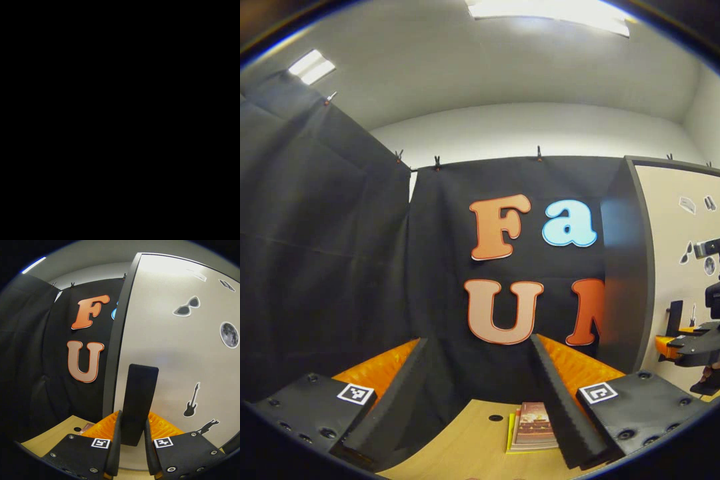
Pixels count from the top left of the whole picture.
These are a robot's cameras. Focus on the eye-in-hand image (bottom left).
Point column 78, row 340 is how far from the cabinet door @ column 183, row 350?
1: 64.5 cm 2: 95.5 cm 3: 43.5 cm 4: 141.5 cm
1
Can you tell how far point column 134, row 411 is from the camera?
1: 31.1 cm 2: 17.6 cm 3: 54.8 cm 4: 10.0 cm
4
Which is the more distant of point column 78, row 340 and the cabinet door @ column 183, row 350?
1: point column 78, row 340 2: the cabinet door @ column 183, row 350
1
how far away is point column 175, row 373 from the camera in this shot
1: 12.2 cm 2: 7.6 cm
1
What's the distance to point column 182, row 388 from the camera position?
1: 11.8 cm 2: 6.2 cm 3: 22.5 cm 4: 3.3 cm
1
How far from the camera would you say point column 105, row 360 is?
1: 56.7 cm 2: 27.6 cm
1
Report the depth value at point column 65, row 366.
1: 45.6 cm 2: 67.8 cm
2
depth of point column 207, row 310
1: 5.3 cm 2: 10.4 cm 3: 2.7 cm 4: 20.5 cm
2
